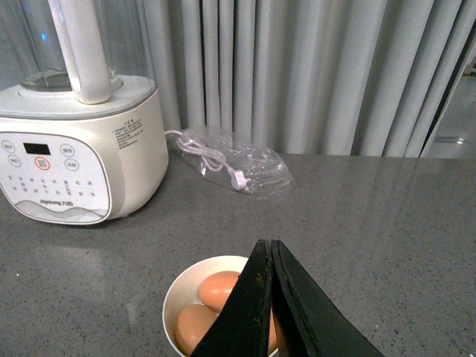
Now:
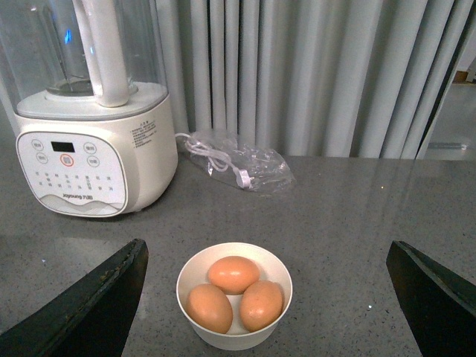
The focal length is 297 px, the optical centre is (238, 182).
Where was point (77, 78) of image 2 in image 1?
[54, 71]
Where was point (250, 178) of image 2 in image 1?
[246, 180]
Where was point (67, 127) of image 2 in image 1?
[41, 127]
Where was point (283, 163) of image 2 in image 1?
[281, 163]
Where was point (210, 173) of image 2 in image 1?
[203, 174]
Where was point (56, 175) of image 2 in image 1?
[32, 179]
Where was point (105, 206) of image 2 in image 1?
[87, 213]
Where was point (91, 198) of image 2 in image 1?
[72, 205]
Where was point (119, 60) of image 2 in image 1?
[98, 52]
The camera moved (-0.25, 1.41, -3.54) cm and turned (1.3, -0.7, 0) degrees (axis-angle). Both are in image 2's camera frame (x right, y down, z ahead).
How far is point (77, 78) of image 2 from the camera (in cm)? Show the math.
Match in image 1: (54, 71)
Lens distortion: small
Corrected for the turn = (54, 71) rotated by (-1.3, 0.7, 0) degrees = (60, 79)
Disparity in x = 60 − 77 = -17 px
Pixels from centre = 60 − 238 = -178 px
Depth = (focal length × move right − pixels from centre × move ahead) / disparity = (297 × (-0.25) − (-178) × (-3.54)) / (-17) = (-74.25 − 630.12) / (-17) = -704.37 / (-17) = 41.4 cm
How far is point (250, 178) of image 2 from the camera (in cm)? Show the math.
Match in image 1: (246, 180)
Lens distortion: small
Corrected for the turn = (246, 180) rotated by (-1.3, 0.7, 0) degrees = (250, 187)
Disparity in y = 187 − 178 = 9 px, too small to triangulate
Estimated depth ≈ 53.4 cm
